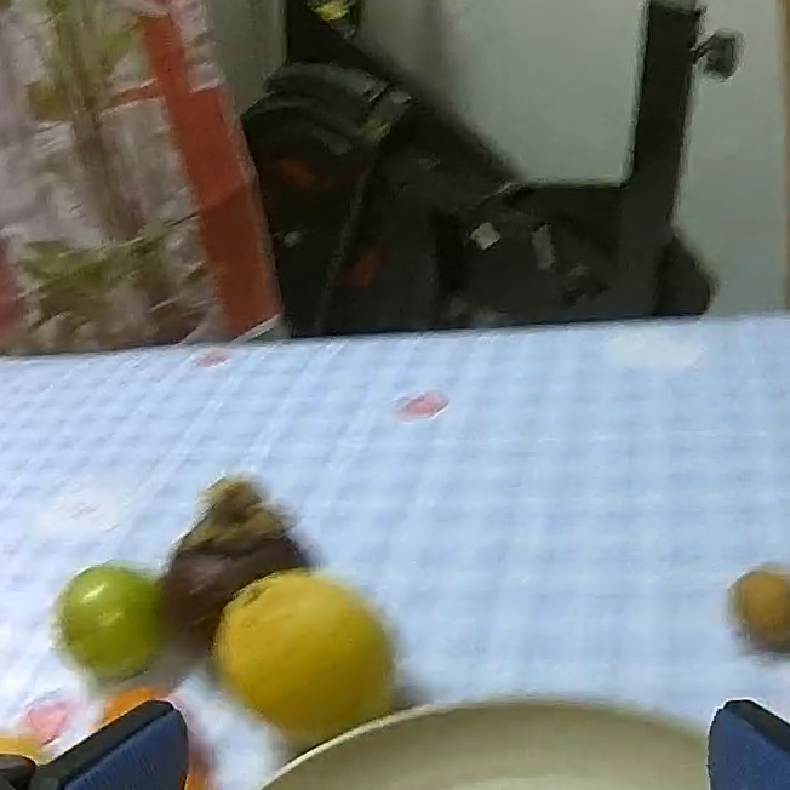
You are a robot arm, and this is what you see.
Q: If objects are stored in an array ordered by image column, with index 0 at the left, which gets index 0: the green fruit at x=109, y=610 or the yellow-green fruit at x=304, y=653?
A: The green fruit
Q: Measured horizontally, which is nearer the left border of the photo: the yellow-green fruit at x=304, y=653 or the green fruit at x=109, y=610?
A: The green fruit
